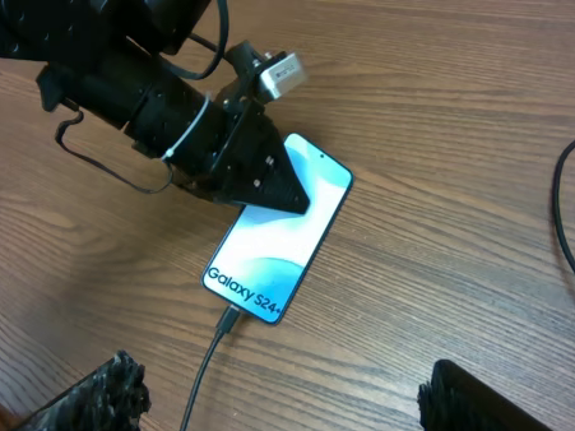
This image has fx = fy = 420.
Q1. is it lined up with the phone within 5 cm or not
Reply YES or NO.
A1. NO

